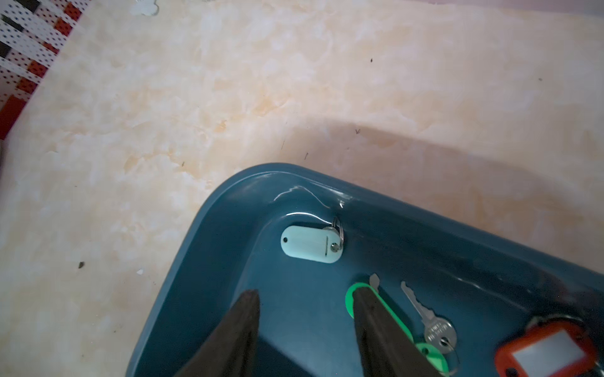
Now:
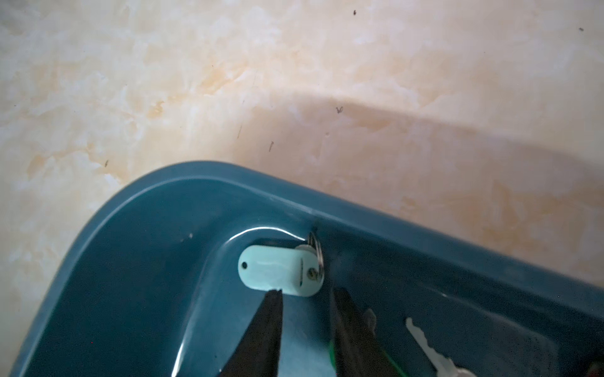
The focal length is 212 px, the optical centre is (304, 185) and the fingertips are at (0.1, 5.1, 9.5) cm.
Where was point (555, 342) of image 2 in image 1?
[507, 301]
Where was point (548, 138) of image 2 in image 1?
[512, 157]
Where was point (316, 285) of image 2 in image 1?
[337, 255]
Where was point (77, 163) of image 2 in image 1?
[161, 163]
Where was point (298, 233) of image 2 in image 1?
[325, 218]
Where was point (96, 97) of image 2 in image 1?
[176, 115]
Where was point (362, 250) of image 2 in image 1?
[373, 231]
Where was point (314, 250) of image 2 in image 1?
[336, 230]
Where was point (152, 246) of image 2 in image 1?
[234, 217]
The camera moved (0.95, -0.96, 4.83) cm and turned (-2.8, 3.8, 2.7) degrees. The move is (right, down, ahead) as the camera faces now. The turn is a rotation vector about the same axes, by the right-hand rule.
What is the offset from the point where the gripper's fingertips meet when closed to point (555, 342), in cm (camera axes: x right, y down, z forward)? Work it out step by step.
In image 1: (507, 301)
Lens distortion: small
With the camera's turn undone = (507, 301) rotated by (2.8, -3.8, -2.7) degrees = (482, 273)
Disparity in x = 482 − 555 = -73 px
Pixels from centre = 482 − 304 = 178 px
Depth = (focal length × move right − pixels from centre × move ahead) / disparity = (212 × 0.95 − 178 × 4.83) / (-73) = (201.4 − 859.74) / (-73) = -658.34 / (-73) = 9.0 cm
Right of the camera ≈ 10.8 cm
Down from the camera ≈ 6.3 cm
Offset = (right, down, depth) − fingertips = (10.8, 6.3, 9.0) − (0.1, 5.1, 9.5) = (10.7, 1.2, -0.5) cm
Would closing now pinch that exact spot? no
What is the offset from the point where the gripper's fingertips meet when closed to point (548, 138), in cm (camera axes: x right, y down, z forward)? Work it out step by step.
In image 1: (512, 157)
Lens distortion: small
With the camera's turn undone = (512, 157) rotated by (2.8, -3.8, -2.7) degrees = (486, 139)
Disparity in x = 486 − 548 = -62 px
Pixels from centre = 486 − 304 = 182 px
Depth = (focal length × move right − pixels from centre × move ahead) / disparity = (212 × 0.95 − 182 × 4.83) / (-62) = (201.4 − 879.06) / (-62) = -677.66 / (-62) = 10.9 cm
Right of the camera = (x − centre x) × depth / focal length = (548 − 304) × 10.9 / 212 = 12.5 cm
Down from the camera = (y − centre y) × depth / focal length = (138 − 185) × 10.9 / 212 = -2.4 cm
Offset = (right, down, depth) − fingertips = (12.5, -2.4, 10.9) − (0.1, 5.1, 9.5) = (12.4, -7.5, 1.4) cm
Would closing now pinch that exact spot? no
